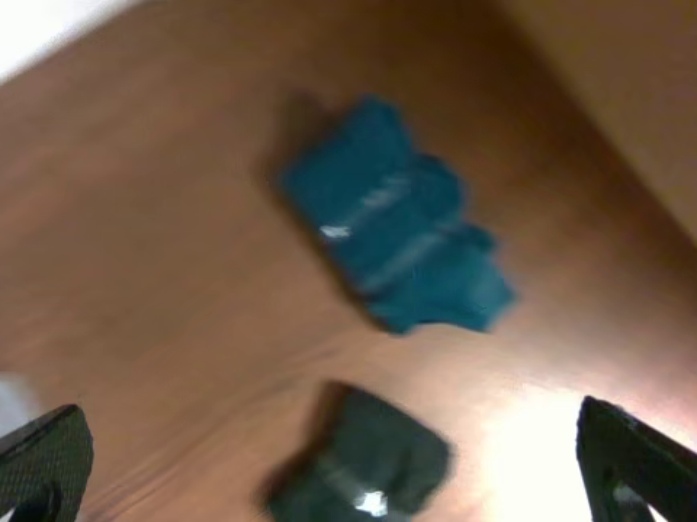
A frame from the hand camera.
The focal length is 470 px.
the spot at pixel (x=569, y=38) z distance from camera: 50.2 cm
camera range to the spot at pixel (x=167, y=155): 46.2 cm
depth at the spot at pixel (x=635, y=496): 7.6 cm
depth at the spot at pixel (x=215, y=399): 43.2 cm
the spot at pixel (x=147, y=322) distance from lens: 43.3 cm
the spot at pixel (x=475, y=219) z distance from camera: 49.6 cm
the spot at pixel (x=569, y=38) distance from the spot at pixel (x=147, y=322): 51.4 cm
